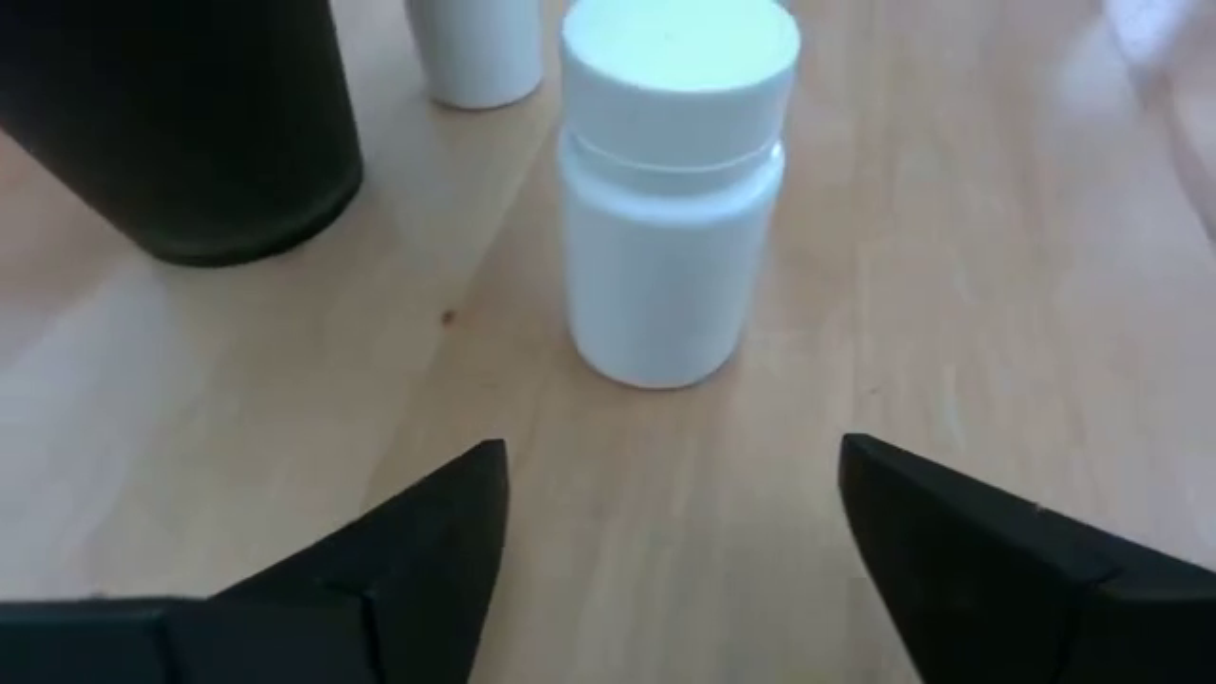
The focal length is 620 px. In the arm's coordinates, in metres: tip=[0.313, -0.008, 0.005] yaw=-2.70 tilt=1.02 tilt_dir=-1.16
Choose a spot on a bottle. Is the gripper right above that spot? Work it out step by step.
Bottle: pixel (677, 190)
Where the gripper would land: (660, 495)
Offset right in the picture ≈ -0.002 m
Offset up in the picture ≈ 0.023 m
Picture right, in the arm's axes = (cos(yaw), sin(yaw)) = (cos(-2.70), sin(-2.70)) = (-0.904, -0.427)
Picture up, in the arm's axes = (-sin(yaw), cos(yaw)) = (0.427, -0.904)
Move = offset right × picture right + offset up × picture up = -0.002 × (-0.904, -0.427) + 0.023 × (0.427, -0.904) = (0.012, -0.020) m
Target = tip + move = (0.313, -0.008) + (0.012, -0.020) = (0.325, -0.028) m
Distance to move = √(0.012² + (-0.020)²) = 0.023 m
Lined up (within 0.02 m)? 0.023 ≥ 0.02, so no
